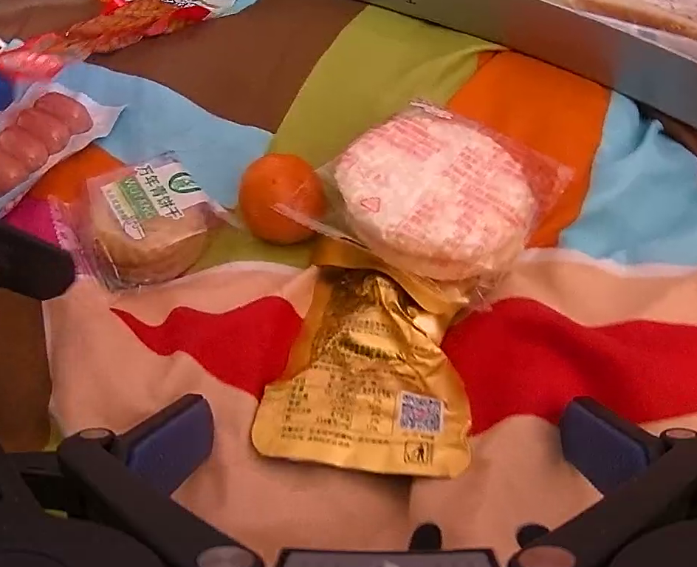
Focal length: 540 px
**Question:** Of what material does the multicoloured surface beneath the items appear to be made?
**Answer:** Soft woven fabric

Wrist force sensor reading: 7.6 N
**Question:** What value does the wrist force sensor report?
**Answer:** The wrist force sensor reports 7.6 N.

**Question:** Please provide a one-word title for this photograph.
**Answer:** Snacks

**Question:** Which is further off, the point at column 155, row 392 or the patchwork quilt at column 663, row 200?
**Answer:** patchwork quilt at column 663, row 200

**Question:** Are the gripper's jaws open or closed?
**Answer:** Open

